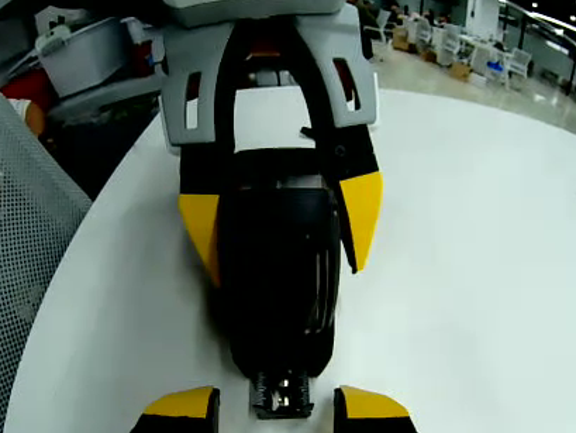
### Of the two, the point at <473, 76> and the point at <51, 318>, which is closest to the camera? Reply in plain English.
When the point at <473, 76> and the point at <51, 318> are compared by distance to the camera, the closer is the point at <51, 318>.

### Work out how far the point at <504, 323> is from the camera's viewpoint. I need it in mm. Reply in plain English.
From the viewpoint of this photo, the point at <504, 323> is 144 mm away.

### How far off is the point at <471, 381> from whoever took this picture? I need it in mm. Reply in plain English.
The photo places the point at <471, 381> at a depth of 121 mm.

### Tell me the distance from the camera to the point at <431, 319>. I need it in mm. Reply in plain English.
Seen from the camera, the point at <431, 319> lies at a depth of 152 mm.

